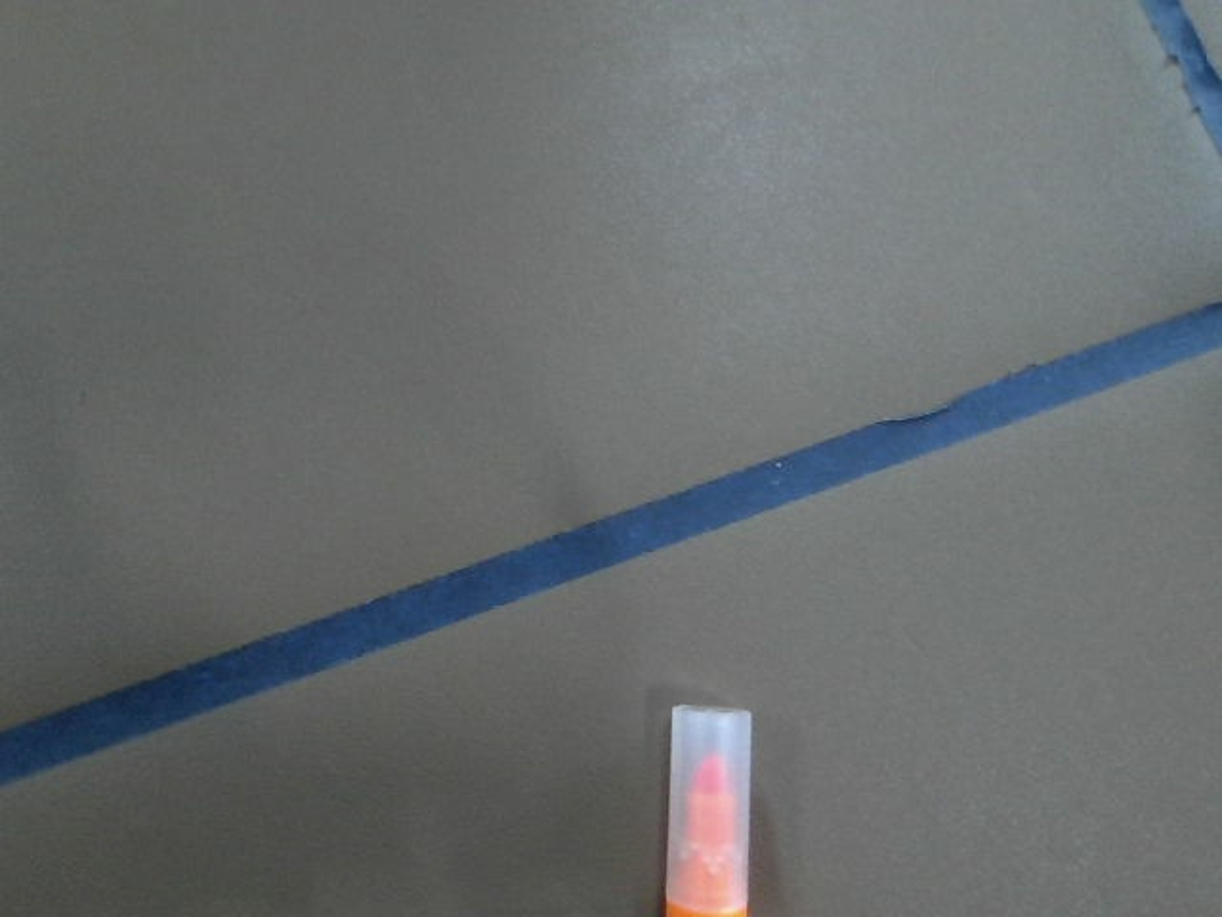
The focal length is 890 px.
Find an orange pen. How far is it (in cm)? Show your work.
Location: (711, 736)
Endpoints: (670, 811), (746, 813)
Size in the image = sqrt((746 - 670)**2 + (813 - 811)**2) = 76 px
True size ~ 1.5 cm
Depth = focal length * true size / size in the image = 890 * 1.5 / 76 = 17.6 cm
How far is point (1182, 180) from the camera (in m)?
0.209
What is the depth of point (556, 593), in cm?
18.4
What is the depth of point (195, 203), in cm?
19.5
